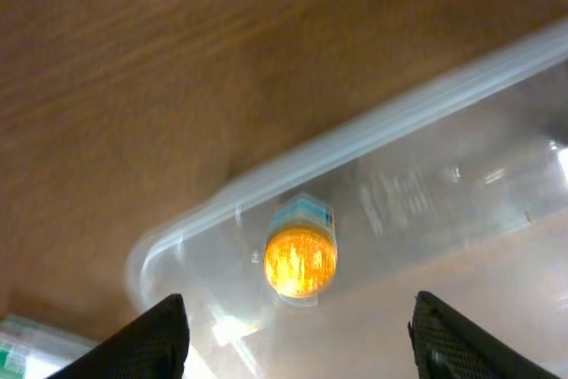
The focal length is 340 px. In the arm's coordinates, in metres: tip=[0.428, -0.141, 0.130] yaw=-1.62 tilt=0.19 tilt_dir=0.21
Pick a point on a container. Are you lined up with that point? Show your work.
Container: at (485, 211)
Spot straight below the gripper: (312, 186)
Offset right in the picture: about 0.116 m
Offset up in the picture: about -0.015 m
Picture right, in the arm's axes = (cos(yaw), sin(yaw)) = (cos(-1.62), sin(-1.62)) = (-0.049, -0.999)
Picture up, in the arm's axes = (-sin(yaw), cos(yaw)) = (0.999, -0.049)
Move = offset right * picture right + offset up * picture up = 0.116 * (-0.049, -0.999) + (-0.015) * (0.999, -0.049) = (-0.021, -0.115) m
Target = tip + move = (0.428, -0.141) + (-0.021, -0.115) = (0.407, -0.256) m
Distance to move = sqrt((-0.021)^2 + (-0.115)^2) = 0.117 m
Lined up (within 0.02 m)? 0.117 >= 0.02, so no
